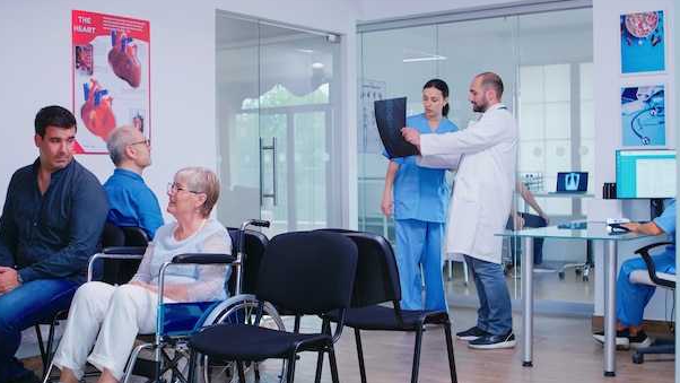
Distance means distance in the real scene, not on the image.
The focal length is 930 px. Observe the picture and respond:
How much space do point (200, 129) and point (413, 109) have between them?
1.92 meters

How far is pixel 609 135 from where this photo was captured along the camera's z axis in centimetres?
560

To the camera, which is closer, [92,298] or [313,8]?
[92,298]

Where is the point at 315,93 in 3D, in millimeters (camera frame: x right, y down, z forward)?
(-177, -716, 6765)

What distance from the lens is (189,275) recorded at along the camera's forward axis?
3.71 metres

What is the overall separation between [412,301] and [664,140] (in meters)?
1.79

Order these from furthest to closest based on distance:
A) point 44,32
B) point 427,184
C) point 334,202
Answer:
1. point 334,202
2. point 427,184
3. point 44,32

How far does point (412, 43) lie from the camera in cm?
701

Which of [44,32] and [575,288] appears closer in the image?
[44,32]

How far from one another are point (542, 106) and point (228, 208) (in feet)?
7.50

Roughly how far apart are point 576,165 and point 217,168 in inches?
96.1

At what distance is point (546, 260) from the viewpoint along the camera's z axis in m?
6.51

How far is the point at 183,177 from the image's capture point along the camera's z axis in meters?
3.82

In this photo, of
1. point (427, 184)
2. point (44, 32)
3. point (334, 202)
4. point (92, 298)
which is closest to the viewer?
point (92, 298)

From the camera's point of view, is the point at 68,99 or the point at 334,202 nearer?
the point at 68,99

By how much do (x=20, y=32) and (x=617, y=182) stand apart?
3364mm

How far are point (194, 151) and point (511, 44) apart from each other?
243 centimetres

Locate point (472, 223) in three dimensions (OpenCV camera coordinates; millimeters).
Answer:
(731, 174, 5109)

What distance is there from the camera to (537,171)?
6.51 metres

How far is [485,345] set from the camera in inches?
201

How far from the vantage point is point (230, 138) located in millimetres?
6028

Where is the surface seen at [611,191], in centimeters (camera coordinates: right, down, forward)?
(159, 0, 542)

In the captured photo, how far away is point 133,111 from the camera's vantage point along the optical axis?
5290 millimetres
